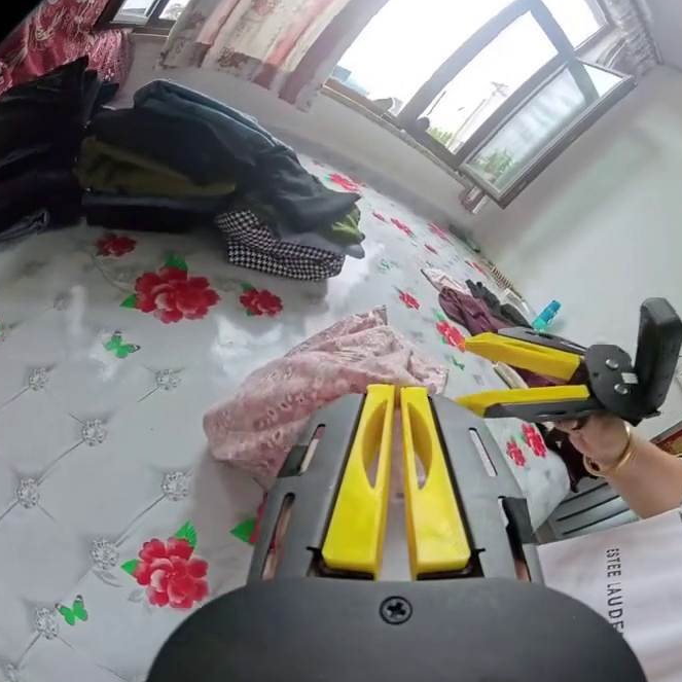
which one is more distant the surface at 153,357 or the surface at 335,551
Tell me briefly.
The surface at 153,357, it's more distant.

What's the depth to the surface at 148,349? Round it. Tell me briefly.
That's 0.35 m.

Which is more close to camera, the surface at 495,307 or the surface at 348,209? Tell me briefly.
Pretty sure it's the surface at 348,209.

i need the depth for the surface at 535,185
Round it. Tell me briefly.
The camera is 1.59 m from the surface at 535,185.

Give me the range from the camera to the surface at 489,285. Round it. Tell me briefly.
I'd say 1.49 m.

